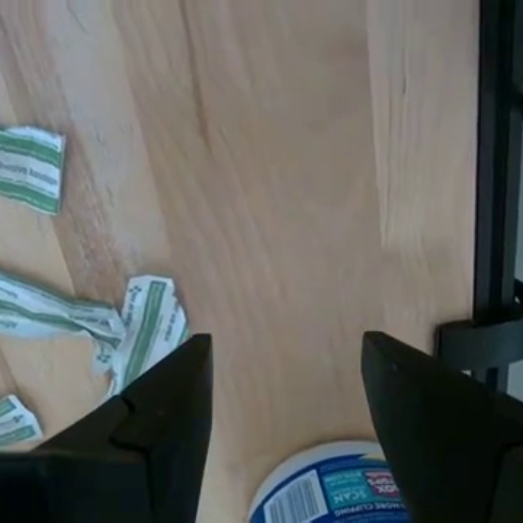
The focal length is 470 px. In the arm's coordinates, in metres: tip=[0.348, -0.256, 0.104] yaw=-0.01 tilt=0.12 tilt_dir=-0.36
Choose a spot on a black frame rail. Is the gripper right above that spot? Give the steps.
Black frame rail: pixel (494, 173)
Spot straight below the gripper: (238, 222)
Gap right in the picture ~ 0.111 m
Gap up in the picture ~ 0.019 m
Picture right, in the arm's axes = (cos(yaw), sin(yaw)) = (cos(-0.01), sin(-0.01)) = (1.000, -0.010)
Picture up, in the arm's axes = (-sin(yaw), cos(yaw)) = (0.010, 1.000)
Move = gap right * picture right + gap up * picture up = 0.111 * (1.000, -0.010) + 0.019 * (0.010, 1.000) = (0.111, 0.018) m
New position = tip + move = (0.348, -0.256) + (0.111, 0.018) = (0.459, -0.238) m
Length of the move = sqrt(0.111**2 + 0.018**2) = 0.112 m
Lined up (within 0.02 m)? 0.112 >= 0.02, so no
